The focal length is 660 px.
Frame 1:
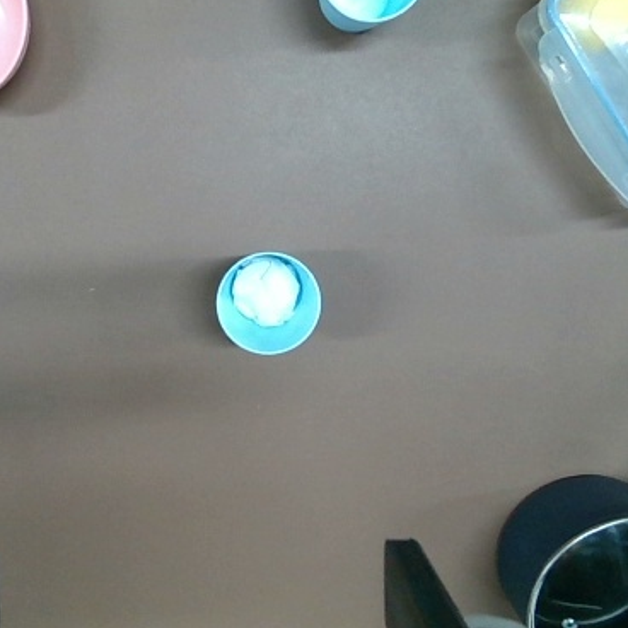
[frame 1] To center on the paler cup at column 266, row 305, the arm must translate right.
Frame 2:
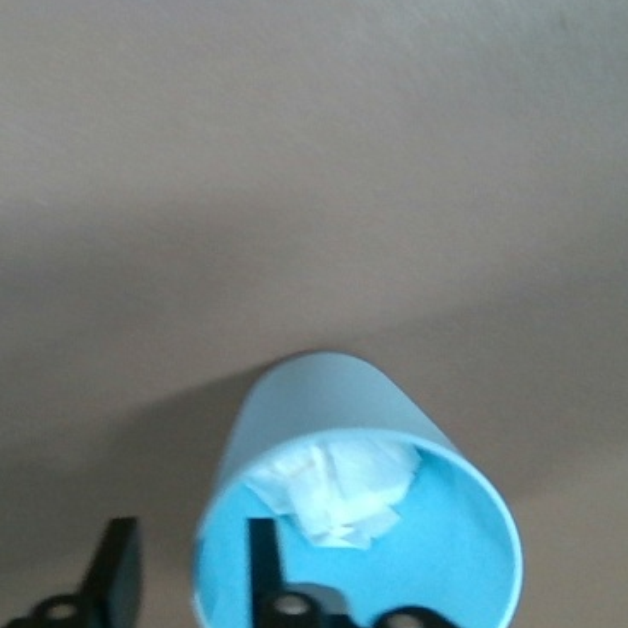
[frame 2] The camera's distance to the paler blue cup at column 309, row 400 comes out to 177 millimeters.
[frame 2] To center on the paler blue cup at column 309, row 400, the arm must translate right.
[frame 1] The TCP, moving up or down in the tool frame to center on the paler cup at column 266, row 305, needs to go 18 millimeters up.
